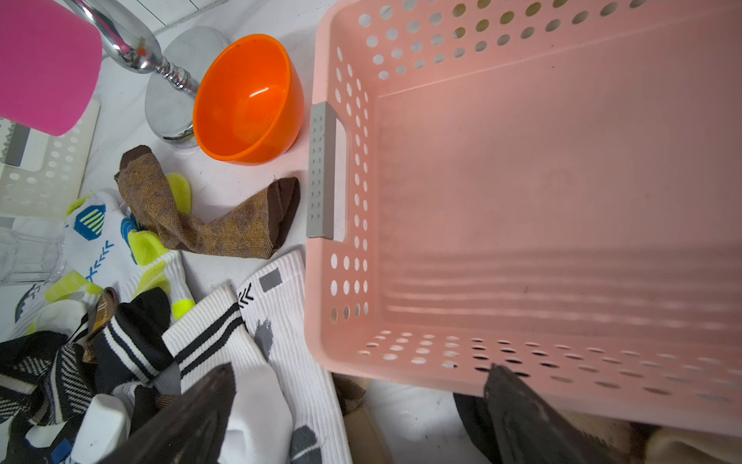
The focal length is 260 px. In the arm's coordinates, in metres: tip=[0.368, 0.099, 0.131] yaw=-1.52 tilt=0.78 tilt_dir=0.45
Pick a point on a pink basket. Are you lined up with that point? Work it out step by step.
Pink basket: pixel (521, 201)
Where the gripper would land, going straight down: (387, 359)
Offset right in the picture: about 0.081 m
Offset up in the picture: about 0.090 m
Picture right, in the arm's axes = (cos(yaw), sin(yaw)) = (cos(-1.52), sin(-1.52)) = (0.051, -0.999)
Picture up, in the arm's axes = (-sin(yaw), cos(yaw)) = (0.999, 0.051)
Move = offset right * picture right + offset up * picture up = 0.081 * (0.051, -0.999) + 0.090 * (0.999, 0.051) = (0.094, -0.076) m
New position = tip + move = (0.368, 0.099) + (0.094, -0.076) = (0.462, 0.023) m
Distance to move = sqrt(0.094^2 + (-0.076)^2) = 0.121 m
Lined up (within 0.02 m)? 0.121 >= 0.02, so no
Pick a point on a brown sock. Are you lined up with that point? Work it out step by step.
Brown sock: pixel (208, 229)
Where the gripper would land, going straight down: (387, 359)
Offset right in the picture: about -0.190 m
Offset up in the picture: about 0.088 m
Picture right, in the arm's axes = (cos(yaw), sin(yaw)) = (cos(-1.52), sin(-1.52)) = (0.051, -0.999)
Picture up, in the arm's axes = (-sin(yaw), cos(yaw)) = (0.999, 0.051)
Move = offset right * picture right + offset up * picture up = -0.190 * (0.051, -0.999) + 0.088 * (0.999, 0.051) = (0.078, 0.194) m
New position = tip + move = (0.368, 0.099) + (0.078, 0.194) = (0.446, 0.293) m
Distance to move = sqrt(0.078^2 + 0.194^2) = 0.209 m
Lined up (within 0.02 m)? 0.209 >= 0.02, so no
